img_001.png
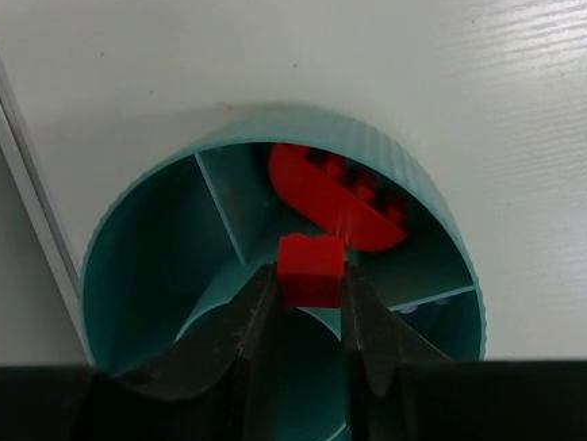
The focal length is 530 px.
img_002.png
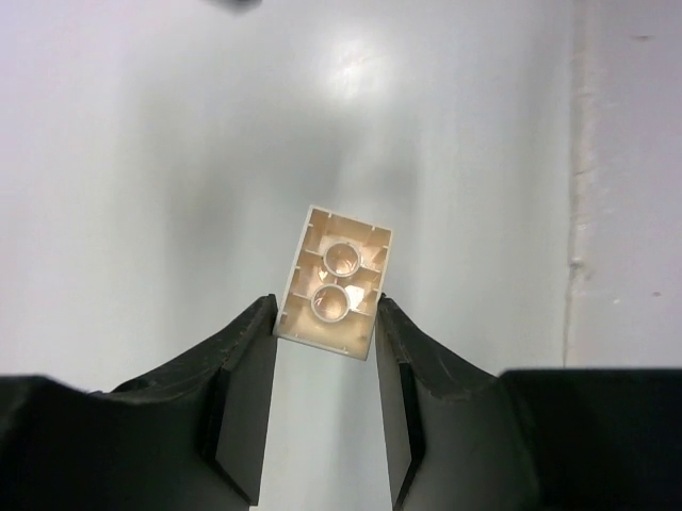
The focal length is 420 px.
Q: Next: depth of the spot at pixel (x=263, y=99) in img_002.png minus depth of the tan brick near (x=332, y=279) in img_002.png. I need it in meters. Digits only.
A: 0.171
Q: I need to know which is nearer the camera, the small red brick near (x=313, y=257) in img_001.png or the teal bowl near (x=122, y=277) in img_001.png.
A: small red brick
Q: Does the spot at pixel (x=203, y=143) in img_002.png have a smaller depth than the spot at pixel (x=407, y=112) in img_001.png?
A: nope
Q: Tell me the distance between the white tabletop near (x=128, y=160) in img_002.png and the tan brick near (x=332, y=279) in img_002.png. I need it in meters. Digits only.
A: 0.260
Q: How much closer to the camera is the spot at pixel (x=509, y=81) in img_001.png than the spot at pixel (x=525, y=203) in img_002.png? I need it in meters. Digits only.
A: 0.059
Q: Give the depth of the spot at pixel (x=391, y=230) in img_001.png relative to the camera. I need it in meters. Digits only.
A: 0.208
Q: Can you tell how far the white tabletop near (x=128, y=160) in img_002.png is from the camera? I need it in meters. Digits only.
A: 0.326
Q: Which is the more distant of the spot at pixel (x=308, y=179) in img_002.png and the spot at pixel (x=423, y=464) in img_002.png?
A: spot at pixel (x=308, y=179) in img_002.png
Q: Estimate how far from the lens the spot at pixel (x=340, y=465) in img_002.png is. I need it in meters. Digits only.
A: 0.307
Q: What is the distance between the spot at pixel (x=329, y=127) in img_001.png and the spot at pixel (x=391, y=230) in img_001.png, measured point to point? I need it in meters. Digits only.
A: 0.047
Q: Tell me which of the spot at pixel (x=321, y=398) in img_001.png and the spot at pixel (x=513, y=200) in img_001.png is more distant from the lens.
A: spot at pixel (x=513, y=200) in img_001.png
